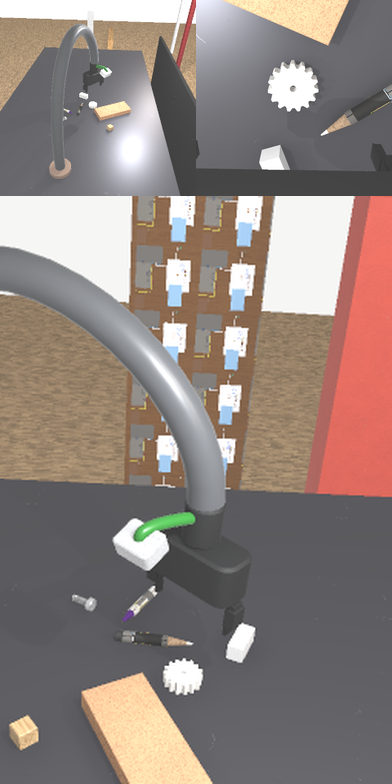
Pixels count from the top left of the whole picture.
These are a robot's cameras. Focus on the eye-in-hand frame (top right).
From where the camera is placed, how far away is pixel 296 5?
8.12 inches

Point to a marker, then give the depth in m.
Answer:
(372, 104), 0.252 m

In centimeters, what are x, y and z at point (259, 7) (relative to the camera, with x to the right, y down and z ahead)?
(-2.8, -7.5, 20.7)

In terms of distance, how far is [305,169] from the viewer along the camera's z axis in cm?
30.1

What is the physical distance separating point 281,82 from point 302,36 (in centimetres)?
4.9

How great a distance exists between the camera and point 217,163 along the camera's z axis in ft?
0.979

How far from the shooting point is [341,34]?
0.787 ft

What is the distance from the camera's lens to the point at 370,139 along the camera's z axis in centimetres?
28.5

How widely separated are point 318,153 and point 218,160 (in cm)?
11.8

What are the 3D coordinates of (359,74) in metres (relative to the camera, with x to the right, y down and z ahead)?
(0.068, -0.024, 0.255)

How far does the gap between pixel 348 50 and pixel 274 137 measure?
12.5 cm

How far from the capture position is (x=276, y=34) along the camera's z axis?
0.240 metres

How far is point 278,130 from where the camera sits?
0.921ft

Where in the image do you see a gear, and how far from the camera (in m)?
(290,79), 0.242 m

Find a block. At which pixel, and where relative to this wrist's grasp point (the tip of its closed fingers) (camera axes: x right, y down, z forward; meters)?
(273,159), offset (-0.016, 0.035, 0.116)

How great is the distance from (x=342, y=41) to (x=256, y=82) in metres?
0.096

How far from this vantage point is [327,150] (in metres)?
0.291
